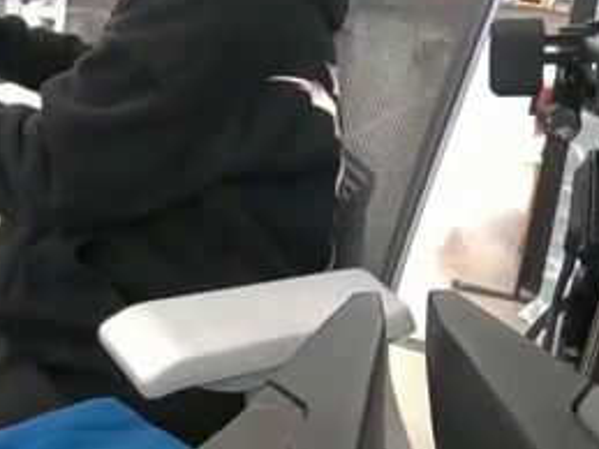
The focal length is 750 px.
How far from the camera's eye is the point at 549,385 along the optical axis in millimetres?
73

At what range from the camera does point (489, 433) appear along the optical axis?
0.078 meters

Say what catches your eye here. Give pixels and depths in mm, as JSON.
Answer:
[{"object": "person", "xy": [174, 112], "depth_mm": 502}]

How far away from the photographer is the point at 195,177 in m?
0.512

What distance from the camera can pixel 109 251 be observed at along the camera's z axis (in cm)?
52.0

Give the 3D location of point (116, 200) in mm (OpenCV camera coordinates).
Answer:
(-120, -17, 504)

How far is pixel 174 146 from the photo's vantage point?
50.7 cm

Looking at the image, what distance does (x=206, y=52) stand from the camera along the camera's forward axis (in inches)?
19.95

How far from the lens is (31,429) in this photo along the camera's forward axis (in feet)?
1.020

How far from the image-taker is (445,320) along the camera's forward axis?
9.2 cm
